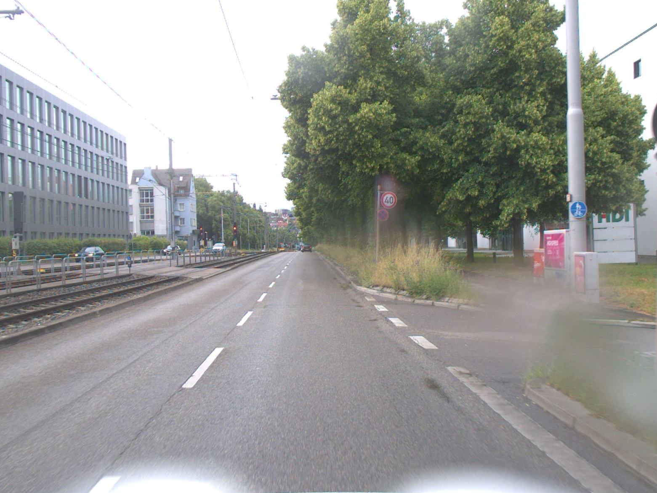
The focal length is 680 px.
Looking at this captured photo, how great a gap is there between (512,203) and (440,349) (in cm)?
1852

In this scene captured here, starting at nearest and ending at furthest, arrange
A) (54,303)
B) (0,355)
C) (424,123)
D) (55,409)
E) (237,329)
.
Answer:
(55,409) < (0,355) < (237,329) < (54,303) < (424,123)

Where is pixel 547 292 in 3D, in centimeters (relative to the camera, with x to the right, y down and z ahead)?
(619, 123, 1924)

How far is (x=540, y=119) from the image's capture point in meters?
28.7

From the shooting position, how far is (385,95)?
29.0 meters

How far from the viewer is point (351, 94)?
27.7 meters

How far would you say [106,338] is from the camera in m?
11.4

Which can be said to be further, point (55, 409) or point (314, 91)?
point (314, 91)

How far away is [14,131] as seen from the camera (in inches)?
2643

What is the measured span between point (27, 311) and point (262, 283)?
10384 mm

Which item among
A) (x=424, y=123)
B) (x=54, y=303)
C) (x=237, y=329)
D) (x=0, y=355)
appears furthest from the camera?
(x=424, y=123)

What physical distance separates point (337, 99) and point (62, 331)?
1768cm

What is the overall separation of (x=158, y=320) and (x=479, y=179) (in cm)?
1826

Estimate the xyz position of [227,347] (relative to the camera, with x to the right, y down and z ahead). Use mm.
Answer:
(-1532, 1461, 10282)

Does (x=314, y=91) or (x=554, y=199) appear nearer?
(x=314, y=91)

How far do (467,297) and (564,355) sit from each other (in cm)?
1000

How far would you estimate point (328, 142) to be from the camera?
27383 mm

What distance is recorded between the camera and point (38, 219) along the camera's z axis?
7229 centimetres

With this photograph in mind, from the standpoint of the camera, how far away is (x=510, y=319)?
14650mm

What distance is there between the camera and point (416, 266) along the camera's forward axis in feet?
67.8

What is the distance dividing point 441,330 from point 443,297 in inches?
208

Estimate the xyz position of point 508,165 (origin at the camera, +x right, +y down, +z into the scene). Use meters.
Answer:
(7.66, -3.29, 29.03)

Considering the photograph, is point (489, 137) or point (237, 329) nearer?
point (237, 329)
